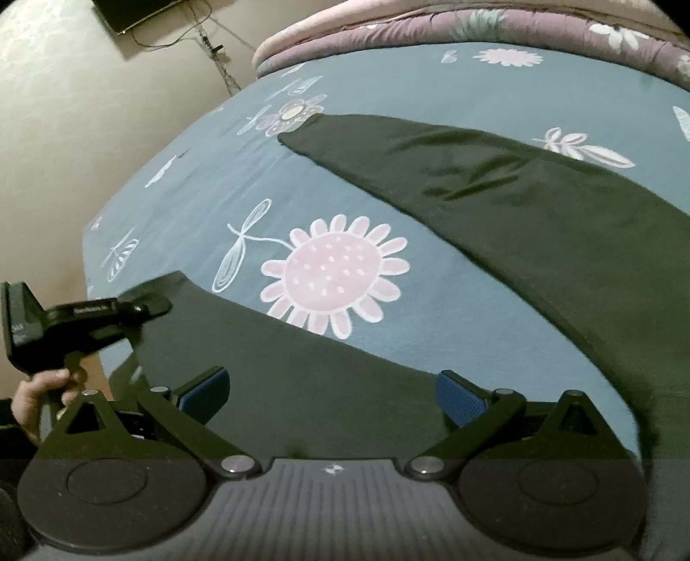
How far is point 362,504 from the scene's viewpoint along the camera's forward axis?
46 millimetres

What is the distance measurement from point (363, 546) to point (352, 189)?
0.339m

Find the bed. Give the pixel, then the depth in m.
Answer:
(207, 172), 0.565 m

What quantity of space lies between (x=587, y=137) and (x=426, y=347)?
315 millimetres

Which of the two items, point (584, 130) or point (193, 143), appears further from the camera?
point (193, 143)

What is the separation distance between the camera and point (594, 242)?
18.2 cm

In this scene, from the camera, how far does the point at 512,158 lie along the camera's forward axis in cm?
26.2

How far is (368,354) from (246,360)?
9.3 centimetres

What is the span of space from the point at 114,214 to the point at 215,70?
47.78 inches

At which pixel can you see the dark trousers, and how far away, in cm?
(538, 225), 21.3 cm

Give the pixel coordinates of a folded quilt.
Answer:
(495, 30)

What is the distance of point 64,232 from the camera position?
1.163 meters

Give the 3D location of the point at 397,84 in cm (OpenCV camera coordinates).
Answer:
(11.5, -38.7, 48.8)

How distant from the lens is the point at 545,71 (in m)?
0.363

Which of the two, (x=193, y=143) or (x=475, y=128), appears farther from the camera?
(x=193, y=143)

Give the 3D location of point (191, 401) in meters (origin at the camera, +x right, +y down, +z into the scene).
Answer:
(-0.048, 0.035, 0.096)

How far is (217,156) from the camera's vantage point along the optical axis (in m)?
0.601

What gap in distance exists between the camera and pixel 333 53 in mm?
852

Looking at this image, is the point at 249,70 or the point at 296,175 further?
the point at 249,70

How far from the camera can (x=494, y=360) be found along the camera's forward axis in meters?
0.179
